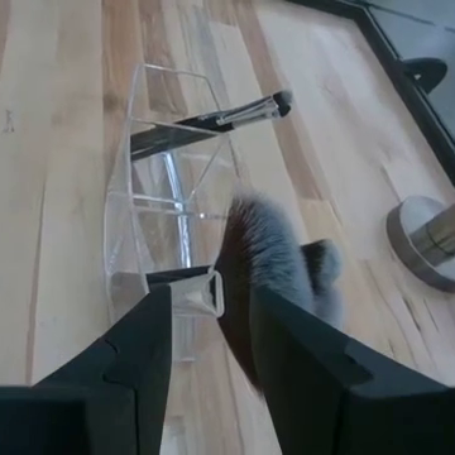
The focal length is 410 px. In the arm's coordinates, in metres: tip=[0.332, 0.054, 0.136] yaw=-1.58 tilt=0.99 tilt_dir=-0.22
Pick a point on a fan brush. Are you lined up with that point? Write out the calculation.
Fan brush: at (266, 258)
Where the gripper would land, going straight down: (106, 407)
Gap right in the image ~ 0.028 m
Gap up in the image ~ 0.026 m
Image right, in the arm's axes = (cos(yaw), sin(yaw)) = (cos(-1.58), sin(-1.58)) = (-0.009, -1.000)
Image up, in the arm's axes = (-sin(yaw), cos(yaw)) = (1.000, -0.009)
Move = gap right * image right + gap up * image up = 0.028 * (-0.009, -1.000) + 0.026 * (1.000, -0.009) = (0.026, -0.028) m
Target = tip + move = (0.332, 0.054) + (0.026, -0.028) = (0.358, 0.026) m
Length of the move = sqrt(0.026**2 + (-0.028)**2) = 0.038 m
Lined up (within 0.02 m)? 0.038 >= 0.02, so no
